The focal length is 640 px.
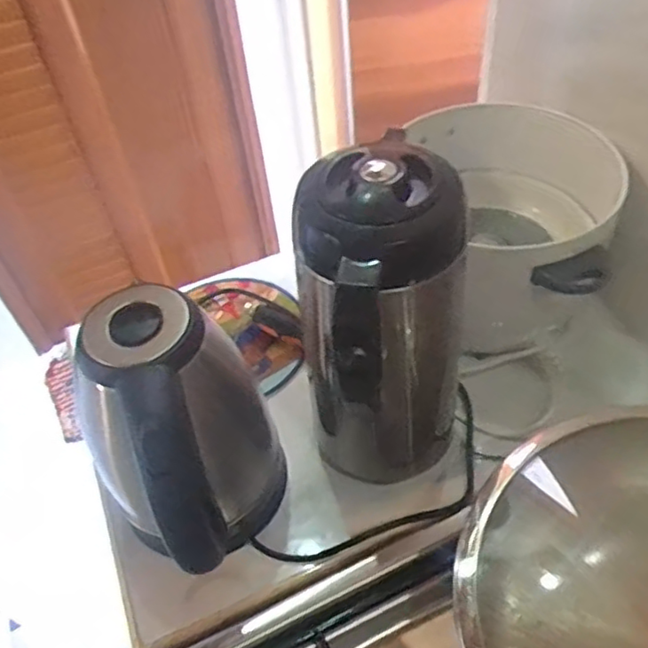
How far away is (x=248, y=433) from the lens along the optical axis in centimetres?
52.8

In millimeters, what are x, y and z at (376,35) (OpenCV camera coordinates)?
(126, -690, 1533)

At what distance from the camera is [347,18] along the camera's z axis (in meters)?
1.48

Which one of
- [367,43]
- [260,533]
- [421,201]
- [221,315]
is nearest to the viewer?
[421,201]

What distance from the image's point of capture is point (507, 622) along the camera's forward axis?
462mm

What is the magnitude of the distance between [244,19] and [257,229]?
2.137ft

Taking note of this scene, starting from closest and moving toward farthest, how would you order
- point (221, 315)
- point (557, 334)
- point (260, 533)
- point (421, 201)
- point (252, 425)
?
point (421, 201) → point (252, 425) → point (260, 533) → point (557, 334) → point (221, 315)

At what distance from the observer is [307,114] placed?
162.5cm

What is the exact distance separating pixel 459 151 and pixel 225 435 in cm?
42.1

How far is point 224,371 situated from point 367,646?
23.7 cm

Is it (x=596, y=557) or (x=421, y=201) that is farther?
(x=596, y=557)

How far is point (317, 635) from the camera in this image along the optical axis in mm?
500

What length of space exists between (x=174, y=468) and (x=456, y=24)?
1438 mm

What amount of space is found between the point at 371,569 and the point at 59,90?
121.4cm

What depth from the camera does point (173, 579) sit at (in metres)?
0.56

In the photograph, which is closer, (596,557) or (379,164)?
(379,164)

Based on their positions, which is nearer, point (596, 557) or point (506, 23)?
point (596, 557)

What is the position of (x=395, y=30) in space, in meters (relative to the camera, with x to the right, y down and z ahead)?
(0.170, -0.699, 1.531)

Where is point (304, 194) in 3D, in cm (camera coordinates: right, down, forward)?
(-1.3, -8.7, 43.2)

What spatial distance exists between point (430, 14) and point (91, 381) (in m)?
1.37

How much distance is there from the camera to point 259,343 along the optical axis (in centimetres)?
72.7

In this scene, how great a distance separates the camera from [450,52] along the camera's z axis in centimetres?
157.2

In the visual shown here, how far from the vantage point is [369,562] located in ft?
1.76
